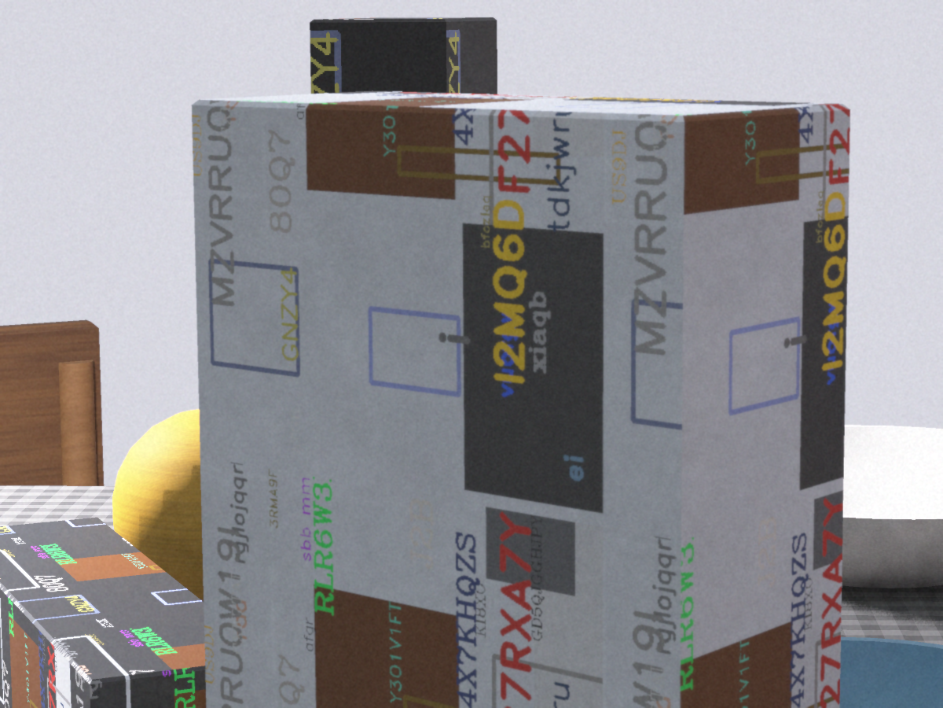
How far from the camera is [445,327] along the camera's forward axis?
0.324 meters

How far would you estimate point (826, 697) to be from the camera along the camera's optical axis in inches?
13.14

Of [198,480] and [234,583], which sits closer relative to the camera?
[234,583]

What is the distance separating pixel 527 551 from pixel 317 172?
64 millimetres

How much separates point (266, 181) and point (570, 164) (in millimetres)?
57

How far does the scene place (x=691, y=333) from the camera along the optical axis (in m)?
0.299

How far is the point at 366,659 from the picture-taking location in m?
0.341

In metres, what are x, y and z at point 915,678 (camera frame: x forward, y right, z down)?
(0.558, 0.107, 0.078)

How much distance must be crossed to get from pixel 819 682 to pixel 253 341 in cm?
9.8

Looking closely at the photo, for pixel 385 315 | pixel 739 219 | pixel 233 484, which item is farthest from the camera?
pixel 233 484

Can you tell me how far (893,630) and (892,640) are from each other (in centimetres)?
13.3

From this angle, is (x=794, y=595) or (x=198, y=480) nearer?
(x=794, y=595)

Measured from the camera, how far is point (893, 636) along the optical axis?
687 millimetres

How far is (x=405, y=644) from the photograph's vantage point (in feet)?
1.102

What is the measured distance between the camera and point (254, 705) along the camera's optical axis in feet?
1.175

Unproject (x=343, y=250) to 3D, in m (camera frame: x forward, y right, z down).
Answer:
(0.334, -0.018, -0.015)

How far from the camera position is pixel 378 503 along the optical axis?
336mm

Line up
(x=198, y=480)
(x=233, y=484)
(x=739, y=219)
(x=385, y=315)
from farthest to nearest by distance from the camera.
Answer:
(x=198, y=480), (x=233, y=484), (x=385, y=315), (x=739, y=219)

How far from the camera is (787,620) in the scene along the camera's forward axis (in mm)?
323

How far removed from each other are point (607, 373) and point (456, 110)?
1.69 inches

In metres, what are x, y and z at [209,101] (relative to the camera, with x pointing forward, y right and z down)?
(0.349, -0.040, -0.038)

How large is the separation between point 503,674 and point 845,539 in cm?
39.7
